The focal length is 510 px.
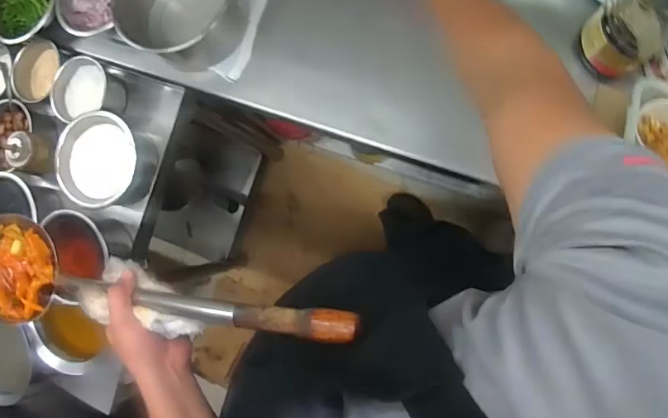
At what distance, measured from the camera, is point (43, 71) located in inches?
32.13

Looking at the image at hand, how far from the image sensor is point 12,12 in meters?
0.751

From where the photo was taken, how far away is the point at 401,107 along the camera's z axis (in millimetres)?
765

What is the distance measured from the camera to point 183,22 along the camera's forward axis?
757 millimetres

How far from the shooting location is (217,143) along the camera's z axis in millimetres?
1369

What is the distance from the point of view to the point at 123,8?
695 millimetres

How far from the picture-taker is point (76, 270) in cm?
77.3

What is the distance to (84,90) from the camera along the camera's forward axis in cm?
77.7

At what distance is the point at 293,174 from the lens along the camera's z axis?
1.548 m
